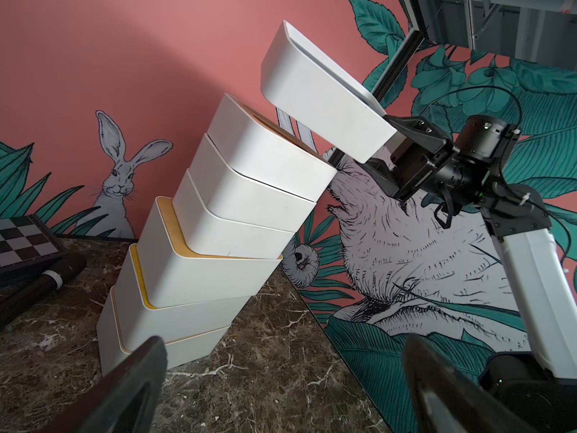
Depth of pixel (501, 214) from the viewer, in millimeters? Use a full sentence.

From the lens, pixel (501, 214) is about 343 millimeters away.

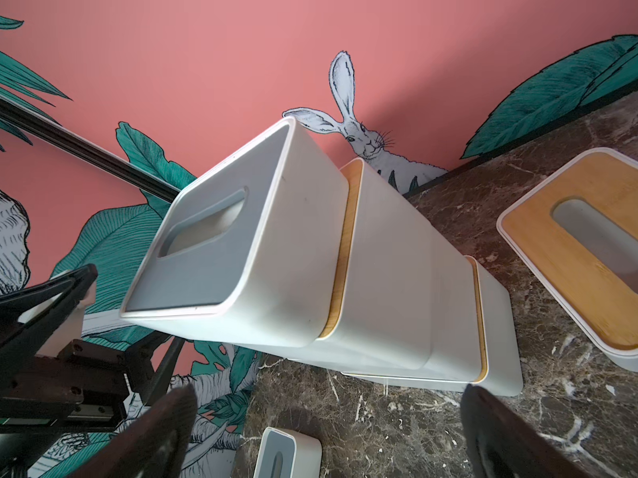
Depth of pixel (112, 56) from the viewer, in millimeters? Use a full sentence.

From the lens, pixel (112, 56) is about 497 millimeters away.

